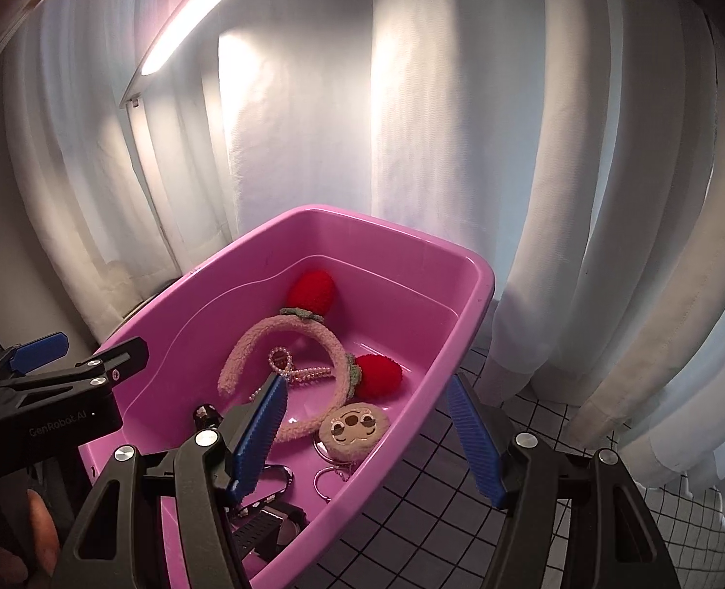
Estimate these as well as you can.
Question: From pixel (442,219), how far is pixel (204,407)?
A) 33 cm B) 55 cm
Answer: A

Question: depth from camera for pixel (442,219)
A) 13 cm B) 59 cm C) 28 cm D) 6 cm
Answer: C

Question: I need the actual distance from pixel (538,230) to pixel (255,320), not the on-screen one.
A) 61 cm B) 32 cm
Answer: B

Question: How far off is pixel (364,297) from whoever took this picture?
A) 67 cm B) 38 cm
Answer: B

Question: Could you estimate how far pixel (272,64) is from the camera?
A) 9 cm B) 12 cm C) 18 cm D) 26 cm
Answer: D

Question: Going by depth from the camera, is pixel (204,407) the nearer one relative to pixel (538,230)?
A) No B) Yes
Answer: A

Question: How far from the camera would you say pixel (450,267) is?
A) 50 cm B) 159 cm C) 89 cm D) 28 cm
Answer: D

